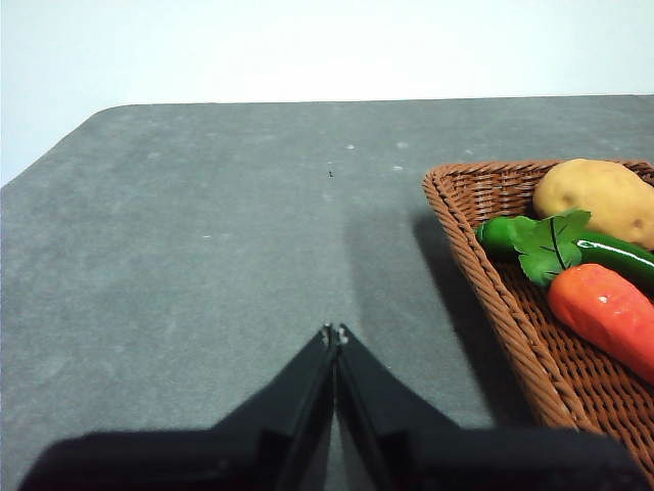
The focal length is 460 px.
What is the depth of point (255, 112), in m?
0.71
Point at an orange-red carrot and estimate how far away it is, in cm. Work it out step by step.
Pixel: (606, 314)
Opposite edges: (595, 345), (634, 287)
Apparent span = sqrt((634 - 595)^2 + (345 - 287)^2) = 70 px
True span ≈ 3.9 cm
Depth = focal length * true span / apparent span = 460 * 3.9 / 70 = 25.6 cm
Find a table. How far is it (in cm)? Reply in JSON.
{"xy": [203, 235], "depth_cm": 40.5}
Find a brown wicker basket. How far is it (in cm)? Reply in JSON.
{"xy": [489, 276], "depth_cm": 24.9}
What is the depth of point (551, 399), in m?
0.19
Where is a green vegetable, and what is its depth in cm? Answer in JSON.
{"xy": [612, 255], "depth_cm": 31.3}
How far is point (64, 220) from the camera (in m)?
0.43
